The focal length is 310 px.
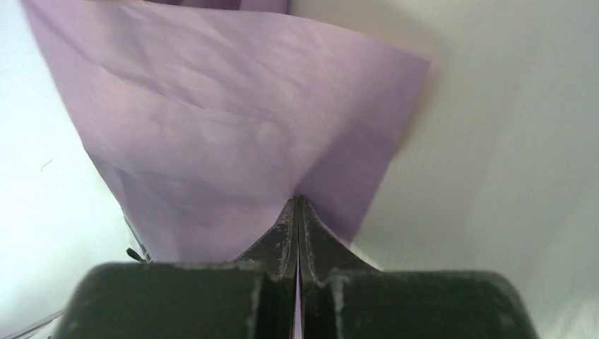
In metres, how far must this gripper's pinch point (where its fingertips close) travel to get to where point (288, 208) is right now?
0.021

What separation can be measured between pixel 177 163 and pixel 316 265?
13.1cm

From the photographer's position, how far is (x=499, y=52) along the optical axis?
0.075m

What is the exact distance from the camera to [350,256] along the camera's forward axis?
0.268 feet

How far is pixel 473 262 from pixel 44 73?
2.581ft

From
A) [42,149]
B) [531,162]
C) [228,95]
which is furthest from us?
[42,149]

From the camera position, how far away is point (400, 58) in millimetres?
95

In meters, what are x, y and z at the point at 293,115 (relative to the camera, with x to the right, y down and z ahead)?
(-0.004, -0.024, 0.136)

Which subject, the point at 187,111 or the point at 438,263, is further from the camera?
the point at 187,111

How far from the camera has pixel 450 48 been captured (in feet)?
0.271

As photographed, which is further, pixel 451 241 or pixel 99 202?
pixel 99 202

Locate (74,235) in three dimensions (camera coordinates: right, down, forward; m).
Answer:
(-0.567, 0.164, 0.751)

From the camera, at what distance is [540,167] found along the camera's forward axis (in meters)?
0.075

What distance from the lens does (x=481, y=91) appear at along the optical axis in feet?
0.262

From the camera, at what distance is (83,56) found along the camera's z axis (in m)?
0.178

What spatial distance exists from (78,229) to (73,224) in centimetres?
1.8

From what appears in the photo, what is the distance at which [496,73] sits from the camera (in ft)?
0.250

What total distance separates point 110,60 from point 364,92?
0.152 metres

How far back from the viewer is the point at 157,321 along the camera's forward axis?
0.096 ft

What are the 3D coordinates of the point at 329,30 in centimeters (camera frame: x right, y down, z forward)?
(1.0, -5.1, 11.0)

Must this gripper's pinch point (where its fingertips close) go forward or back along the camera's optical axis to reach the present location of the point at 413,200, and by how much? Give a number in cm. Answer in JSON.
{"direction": "back", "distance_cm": 4.3}

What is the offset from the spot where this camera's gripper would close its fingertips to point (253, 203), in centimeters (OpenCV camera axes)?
(-2.5, 0.1, 1.7)

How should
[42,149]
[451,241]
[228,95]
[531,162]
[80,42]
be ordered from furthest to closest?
1. [42,149]
2. [80,42]
3. [228,95]
4. [451,241]
5. [531,162]

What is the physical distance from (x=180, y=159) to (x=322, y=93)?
9.7 centimetres

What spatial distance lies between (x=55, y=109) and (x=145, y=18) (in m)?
0.644

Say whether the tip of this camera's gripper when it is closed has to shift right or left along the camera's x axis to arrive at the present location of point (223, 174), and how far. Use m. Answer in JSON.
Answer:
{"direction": "left", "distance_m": 0.042}
